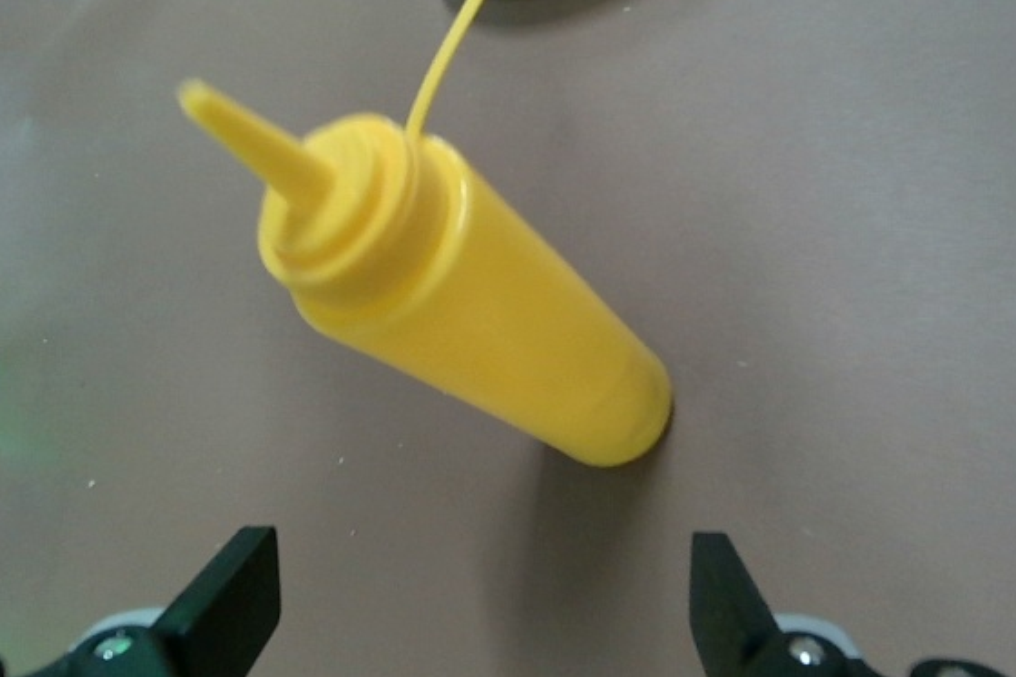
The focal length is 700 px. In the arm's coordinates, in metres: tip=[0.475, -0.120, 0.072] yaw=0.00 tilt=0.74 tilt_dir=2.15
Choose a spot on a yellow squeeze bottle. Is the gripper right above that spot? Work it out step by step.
Yellow squeeze bottle: at (398, 253)
Going straight down, the gripper lands at: (616, 576)
Error right in the picture ≈ 0.016 m (measured parallel to the ground, though from here the point appears left of the landing spot)
Error up in the picture ≈ 0.043 m
Picture right, in the arm's axes = (cos(yaw), sin(yaw)) = (cos(0.00), sin(0.00)) = (1.000, 0.000)
Picture up, in the arm's axes = (-sin(yaw), cos(yaw)) = (0.000, 1.000)
Move = error right × picture right + error up × picture up = 0.016 × (1.000, 0.000) + 0.043 × (0.000, 1.000) = (0.016, 0.043) m
New position = tip + move = (0.475, -0.120) + (0.016, 0.043) = (0.491, -0.077) m
Length of the move = √(0.016² + 0.043²) = 0.046 m
Lined up (within 0.02 m)? 0.046 ≥ 0.02, so no
